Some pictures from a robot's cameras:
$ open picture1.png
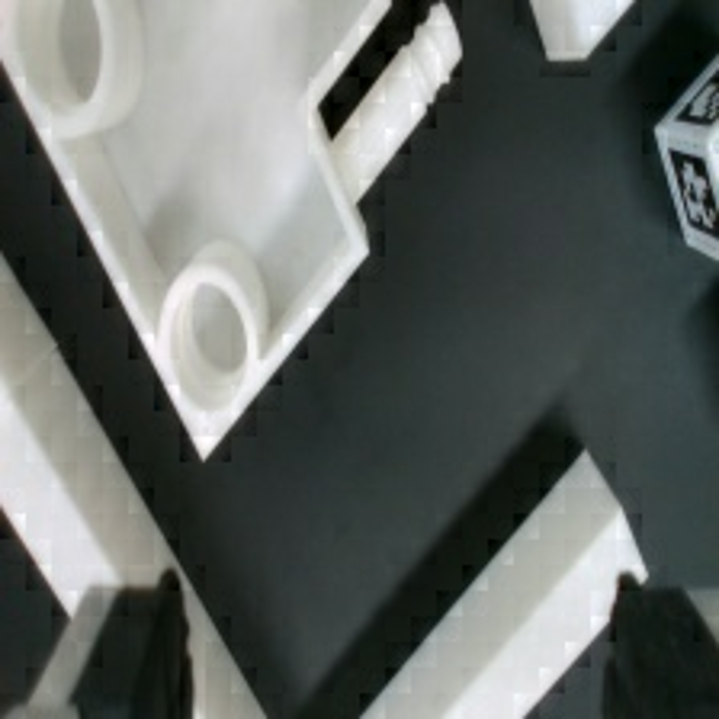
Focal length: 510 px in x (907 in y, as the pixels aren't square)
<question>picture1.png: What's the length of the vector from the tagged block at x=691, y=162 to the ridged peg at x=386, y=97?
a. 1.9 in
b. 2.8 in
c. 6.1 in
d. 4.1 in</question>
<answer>d. 4.1 in</answer>
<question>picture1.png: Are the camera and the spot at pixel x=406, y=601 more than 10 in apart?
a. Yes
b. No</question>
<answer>b. No</answer>
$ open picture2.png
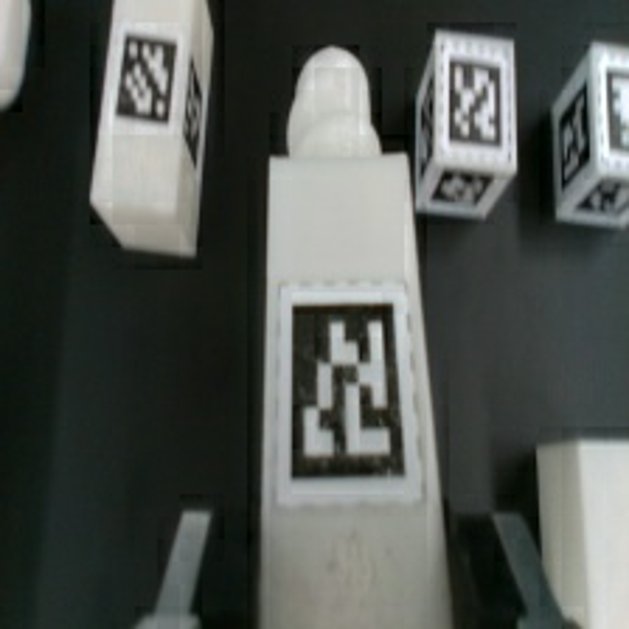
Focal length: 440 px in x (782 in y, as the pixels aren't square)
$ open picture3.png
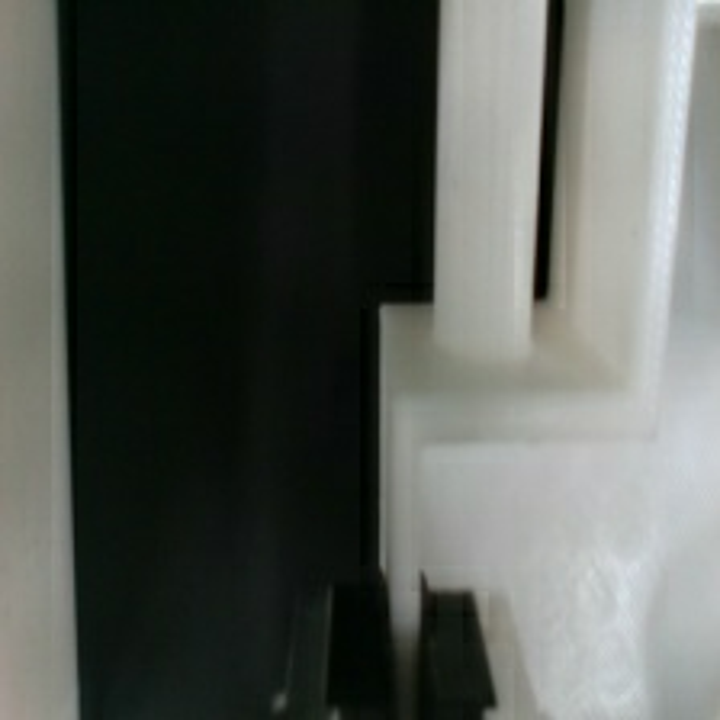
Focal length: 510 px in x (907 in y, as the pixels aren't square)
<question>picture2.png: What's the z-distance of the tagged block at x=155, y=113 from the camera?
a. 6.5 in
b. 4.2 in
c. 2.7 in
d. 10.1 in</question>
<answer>a. 6.5 in</answer>
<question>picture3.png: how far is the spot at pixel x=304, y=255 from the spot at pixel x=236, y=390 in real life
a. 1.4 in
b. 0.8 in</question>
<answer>b. 0.8 in</answer>
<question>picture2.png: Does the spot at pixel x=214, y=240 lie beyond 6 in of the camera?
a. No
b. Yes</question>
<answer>b. Yes</answer>
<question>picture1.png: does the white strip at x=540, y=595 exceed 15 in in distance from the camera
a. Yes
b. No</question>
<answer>b. No</answer>
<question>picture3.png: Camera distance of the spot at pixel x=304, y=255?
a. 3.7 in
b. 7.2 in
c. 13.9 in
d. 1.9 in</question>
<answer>a. 3.7 in</answer>
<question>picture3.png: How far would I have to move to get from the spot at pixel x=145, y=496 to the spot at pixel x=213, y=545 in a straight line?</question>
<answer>0.6 in</answer>
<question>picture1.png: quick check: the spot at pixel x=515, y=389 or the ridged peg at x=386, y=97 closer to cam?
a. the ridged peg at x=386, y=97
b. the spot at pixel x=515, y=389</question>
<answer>a. the ridged peg at x=386, y=97</answer>
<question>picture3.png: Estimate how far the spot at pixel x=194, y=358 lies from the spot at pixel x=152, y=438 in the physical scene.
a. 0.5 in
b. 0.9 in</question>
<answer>a. 0.5 in</answer>
